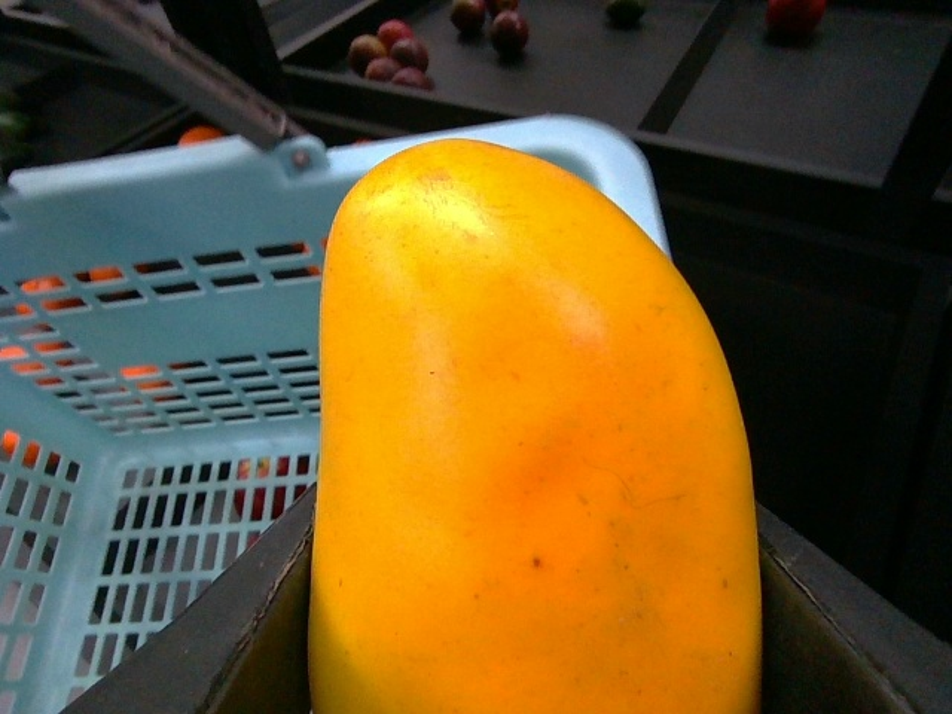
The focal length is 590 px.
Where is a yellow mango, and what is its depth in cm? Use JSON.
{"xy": [537, 528], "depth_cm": 6.4}
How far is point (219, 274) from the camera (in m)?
0.267
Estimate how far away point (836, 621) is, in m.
0.067
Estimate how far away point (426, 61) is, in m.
1.059
